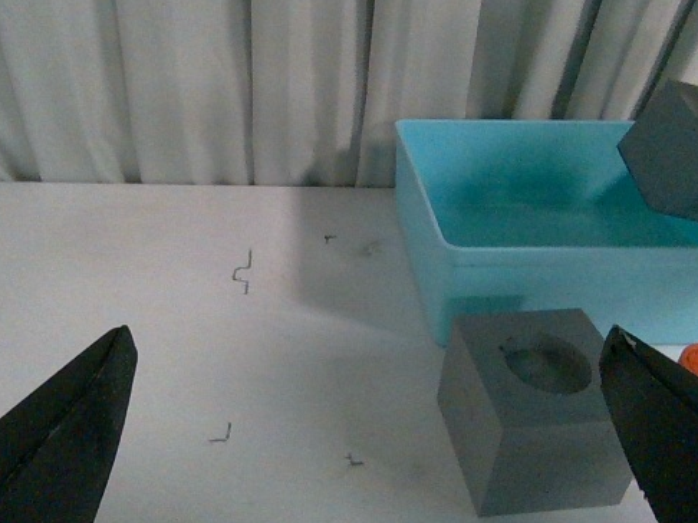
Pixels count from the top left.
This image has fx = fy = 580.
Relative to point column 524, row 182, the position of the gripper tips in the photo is lower.
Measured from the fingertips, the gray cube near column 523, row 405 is 24.9cm away.
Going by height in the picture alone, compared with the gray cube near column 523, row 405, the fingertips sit higher.
